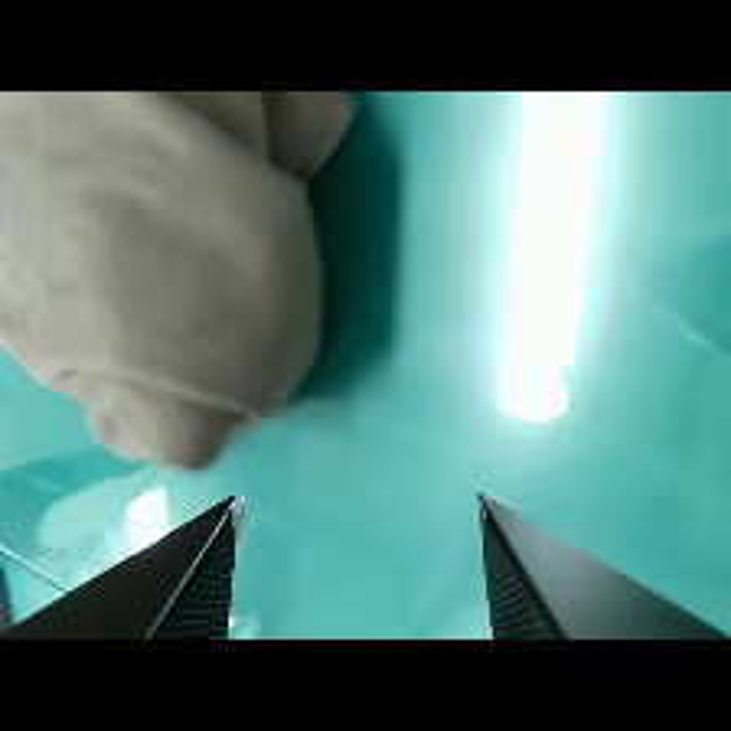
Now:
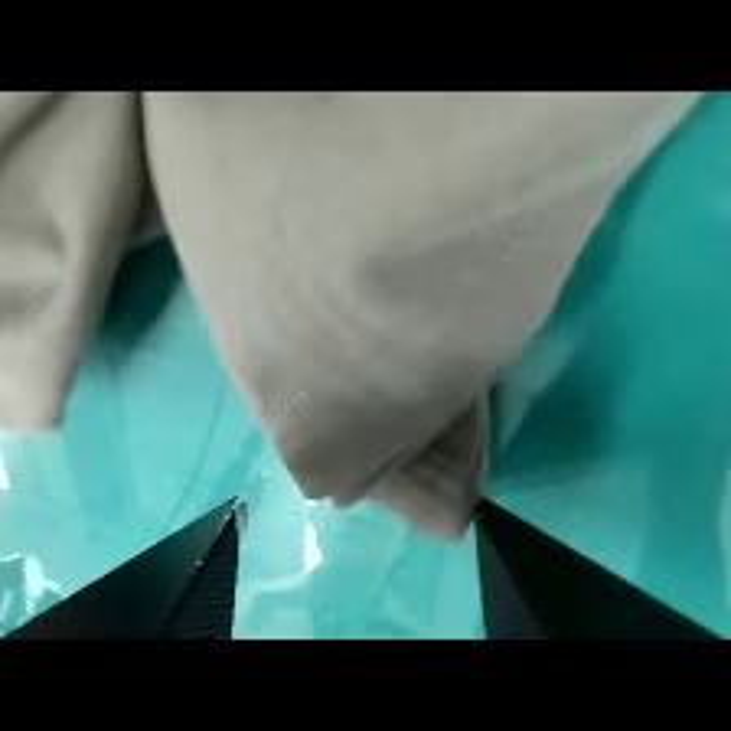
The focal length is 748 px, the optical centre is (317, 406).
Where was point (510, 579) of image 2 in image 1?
on the gripper
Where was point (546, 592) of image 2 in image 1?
on the gripper
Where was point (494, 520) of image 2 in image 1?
on the gripper
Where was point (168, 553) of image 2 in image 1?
on the gripper
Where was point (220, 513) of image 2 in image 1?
on the gripper
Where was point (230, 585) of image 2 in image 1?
on the gripper
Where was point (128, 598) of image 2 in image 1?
on the gripper
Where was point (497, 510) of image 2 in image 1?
on the gripper
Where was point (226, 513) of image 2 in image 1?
on the gripper
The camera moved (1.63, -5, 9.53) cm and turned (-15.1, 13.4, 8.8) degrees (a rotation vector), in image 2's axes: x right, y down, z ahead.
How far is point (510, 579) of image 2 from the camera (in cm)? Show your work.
Match in image 1: it moves with the camera, so can't triangulate
Depth: about 13.3 cm
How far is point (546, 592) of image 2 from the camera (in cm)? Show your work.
Match in image 1: it moves with the camera, so can't triangulate
Depth: about 11.9 cm
